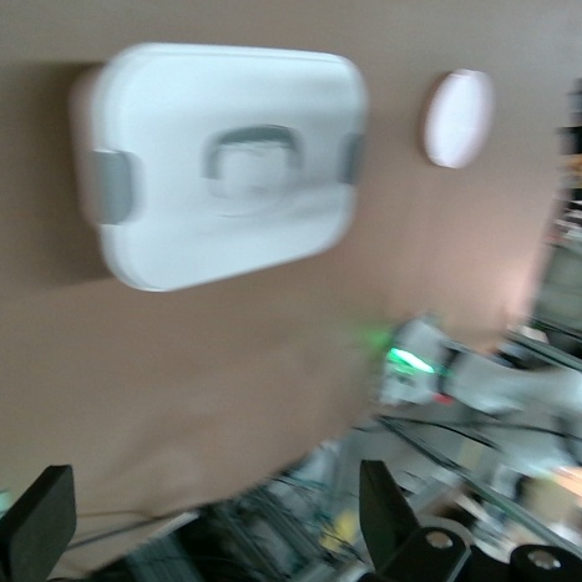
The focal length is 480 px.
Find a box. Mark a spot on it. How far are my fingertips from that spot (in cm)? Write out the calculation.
Where the fingertips would meet: at (220, 470), depth ≈ 16.4 cm
Box: at (222, 158), depth ≈ 50.2 cm
Forward = object depth - fingertip depth = 50.2 - 16.4 = 33.8 cm
Right of the fingertips ≈ -1.9 cm
Down from the fingertips ≈ -19.7 cm
Straight-line distance = √(forward² + right² + down²) = √(33.8² + (-1.9)² + (-19.7)²) = 39.2 cm
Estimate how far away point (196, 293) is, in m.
0.744
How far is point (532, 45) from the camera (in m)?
1.047
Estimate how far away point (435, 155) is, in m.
0.924
